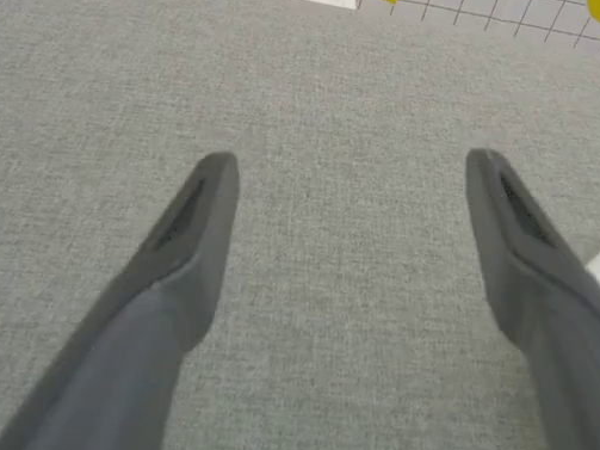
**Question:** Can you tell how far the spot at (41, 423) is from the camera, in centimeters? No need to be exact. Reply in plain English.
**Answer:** From the viewpoint of this photo, the spot at (41, 423) is 7 centimeters away.

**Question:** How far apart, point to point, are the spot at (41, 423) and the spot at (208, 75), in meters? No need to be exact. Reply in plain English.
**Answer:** The segment joining the spot at (41, 423) and the spot at (208, 75) has a length of 0.20 meters.

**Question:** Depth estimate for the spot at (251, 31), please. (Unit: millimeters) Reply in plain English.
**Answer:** Seen from the camera, the spot at (251, 31) lies at a depth of 273 millimeters.

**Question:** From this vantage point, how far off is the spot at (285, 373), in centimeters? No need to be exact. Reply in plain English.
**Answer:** Seen from the camera, the spot at (285, 373) lies at a depth of 16 centimeters.

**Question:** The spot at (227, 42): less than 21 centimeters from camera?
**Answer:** no

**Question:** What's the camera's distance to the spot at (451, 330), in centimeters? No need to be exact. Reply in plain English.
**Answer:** The spot at (451, 330) has a depth from the camera of 18 centimeters.

